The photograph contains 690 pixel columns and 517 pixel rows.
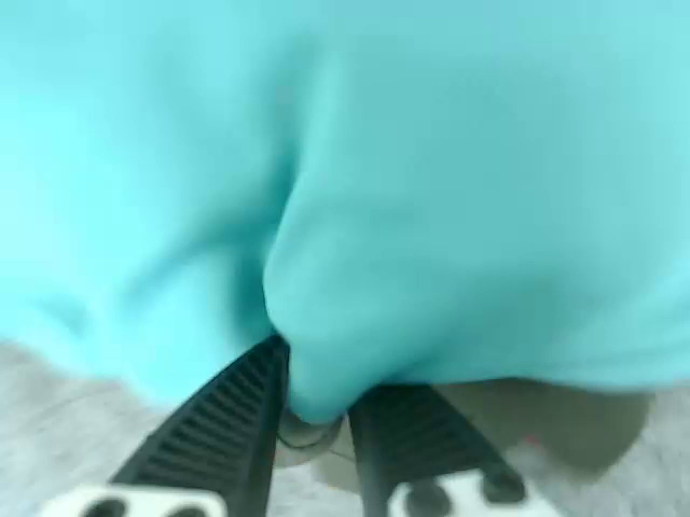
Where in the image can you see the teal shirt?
[431, 215]

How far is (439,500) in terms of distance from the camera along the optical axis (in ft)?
0.245

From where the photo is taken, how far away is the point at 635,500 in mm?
235

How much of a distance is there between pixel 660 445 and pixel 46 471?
29.5cm

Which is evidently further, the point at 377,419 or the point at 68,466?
the point at 68,466

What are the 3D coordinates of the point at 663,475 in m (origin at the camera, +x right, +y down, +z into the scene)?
(0.152, 0.103, 0.231)

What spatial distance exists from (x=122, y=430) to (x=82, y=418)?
0.063ft

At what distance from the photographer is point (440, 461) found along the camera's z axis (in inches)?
3.34

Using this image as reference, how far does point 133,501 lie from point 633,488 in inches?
9.68

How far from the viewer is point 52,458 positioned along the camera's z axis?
0.237 meters

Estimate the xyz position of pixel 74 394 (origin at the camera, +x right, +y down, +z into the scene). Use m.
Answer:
(-0.125, 0.063, 0.228)

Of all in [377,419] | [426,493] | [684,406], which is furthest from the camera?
[684,406]

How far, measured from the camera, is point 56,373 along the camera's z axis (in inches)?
8.78

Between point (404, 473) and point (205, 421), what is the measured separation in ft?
0.128

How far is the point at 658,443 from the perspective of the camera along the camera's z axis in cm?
22.7

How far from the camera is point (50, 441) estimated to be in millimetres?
235

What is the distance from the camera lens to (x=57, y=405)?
0.752 feet

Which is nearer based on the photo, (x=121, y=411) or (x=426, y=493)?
(x=426, y=493)
